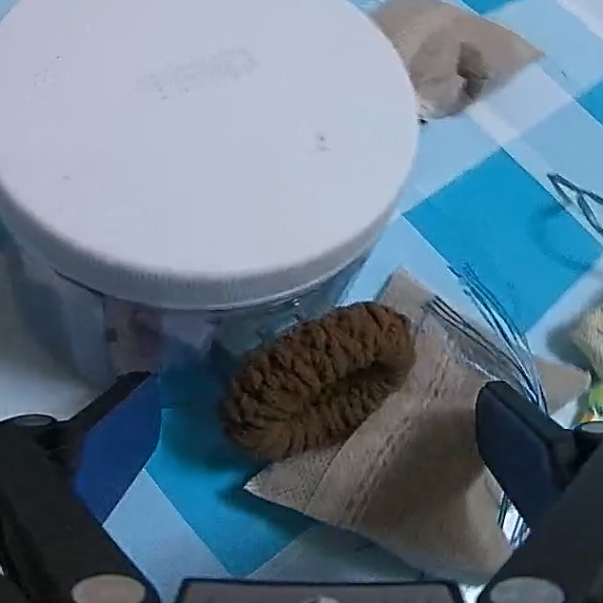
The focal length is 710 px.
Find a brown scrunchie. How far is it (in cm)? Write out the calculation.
Position in the image: (317, 378)
Edges: (228, 436), (416, 329)
Size in pixels = sqrt((416 - 228)**2 + (436 - 329)**2) = 216 px
Actual size ~ 4.9 cm
Depth = focal length * actual size / size in pixels = 710 * 4.9 / 216 = 16.1 cm
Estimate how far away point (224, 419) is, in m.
0.151
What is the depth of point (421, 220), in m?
0.227
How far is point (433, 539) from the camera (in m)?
0.149
